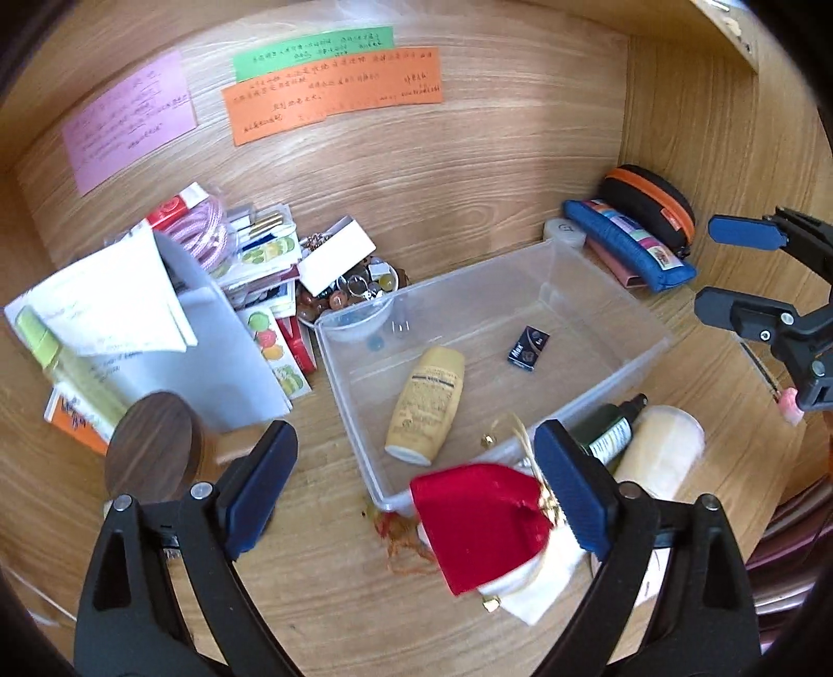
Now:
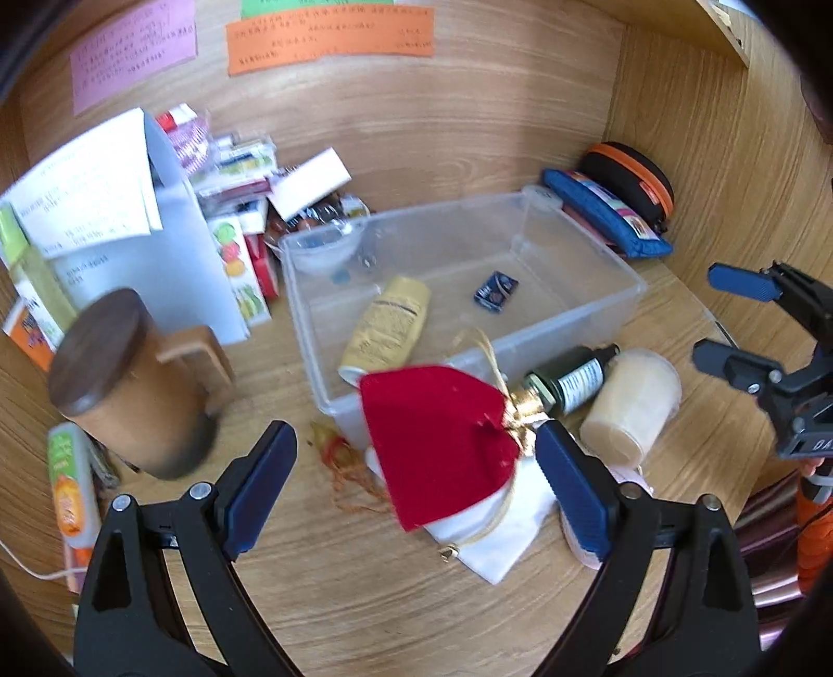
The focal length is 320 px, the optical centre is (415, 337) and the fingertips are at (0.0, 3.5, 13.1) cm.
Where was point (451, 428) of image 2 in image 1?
[492, 513]
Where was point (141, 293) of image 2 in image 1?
[185, 394]
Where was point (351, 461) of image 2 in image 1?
[403, 531]
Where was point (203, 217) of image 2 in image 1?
[234, 310]
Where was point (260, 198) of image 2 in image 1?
[288, 281]
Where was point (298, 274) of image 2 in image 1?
[334, 345]
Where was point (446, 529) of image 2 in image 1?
[490, 586]
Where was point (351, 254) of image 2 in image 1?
[384, 321]
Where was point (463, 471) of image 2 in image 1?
[504, 544]
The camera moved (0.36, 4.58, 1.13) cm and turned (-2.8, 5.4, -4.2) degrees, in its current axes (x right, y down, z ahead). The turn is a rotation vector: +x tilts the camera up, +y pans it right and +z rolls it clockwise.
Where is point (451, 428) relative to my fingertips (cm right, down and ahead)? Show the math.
Same point in image 1: (492, 513)
Lens distortion: too large to triangulate
Depth ≈ 14.1 cm
Right of the camera = (x − centre x) × depth / focal length = (451 − 415) × 14.1 / 320 = 1.6 cm
Down from the camera = (y − centre y) × depth / focal length = (428 − 337) × 14.1 / 320 = 4.0 cm
From the fingertips = (right, down, depth) − fingertips = (1.6, 4.0, 14.1) − (0.0, 3.5, 13.1) = (1.6, 0.5, 1.0) cm
Between the fingers? maybe
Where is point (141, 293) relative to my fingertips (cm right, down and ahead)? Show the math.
Same point in image 1: (185, 394)
Lens distortion: too large to triangulate
Depth ≈ 18.6 cm
Right of the camera ≈ -22.2 cm
Down from the camera ≈ -3.5 cm
From the fingertips = (right, down, depth) − fingertips = (-22.2, -3.5, 18.6) − (0.0, 3.5, 13.1) = (-22.2, -7.0, 5.5) cm
Between the fingers? no
